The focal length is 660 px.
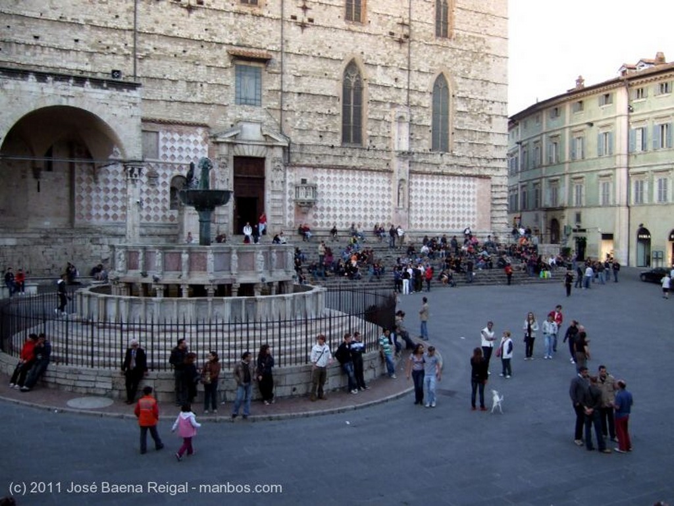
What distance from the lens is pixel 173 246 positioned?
51.1 ft

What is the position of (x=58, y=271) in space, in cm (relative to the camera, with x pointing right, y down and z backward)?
(-1201, 80, -2833)

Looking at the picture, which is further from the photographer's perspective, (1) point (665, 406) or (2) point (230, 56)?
(2) point (230, 56)

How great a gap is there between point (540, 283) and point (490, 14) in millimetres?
17764

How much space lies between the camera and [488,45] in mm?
41281

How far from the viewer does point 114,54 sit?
30.0 meters

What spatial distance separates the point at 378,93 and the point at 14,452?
31049mm

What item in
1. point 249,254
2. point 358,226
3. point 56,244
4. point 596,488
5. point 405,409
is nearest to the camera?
point 596,488

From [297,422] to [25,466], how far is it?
4.37 m

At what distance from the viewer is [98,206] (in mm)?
29781

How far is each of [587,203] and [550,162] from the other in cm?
567

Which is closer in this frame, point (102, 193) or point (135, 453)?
point (135, 453)

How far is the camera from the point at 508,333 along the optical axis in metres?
14.8

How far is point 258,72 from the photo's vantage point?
34031 mm

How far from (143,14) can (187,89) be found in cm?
384

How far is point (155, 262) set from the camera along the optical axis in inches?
620

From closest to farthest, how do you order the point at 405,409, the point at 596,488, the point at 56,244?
1. the point at 596,488
2. the point at 405,409
3. the point at 56,244

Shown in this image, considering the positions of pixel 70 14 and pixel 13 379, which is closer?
pixel 13 379

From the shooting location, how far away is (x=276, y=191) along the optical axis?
113ft

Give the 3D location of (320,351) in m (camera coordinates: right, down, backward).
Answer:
(-0.31, 1.89, -12.59)

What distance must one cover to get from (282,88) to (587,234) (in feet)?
86.1

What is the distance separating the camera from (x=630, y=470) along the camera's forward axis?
928 cm

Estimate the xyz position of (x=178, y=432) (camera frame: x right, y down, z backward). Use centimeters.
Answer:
(-235, 267, -973)
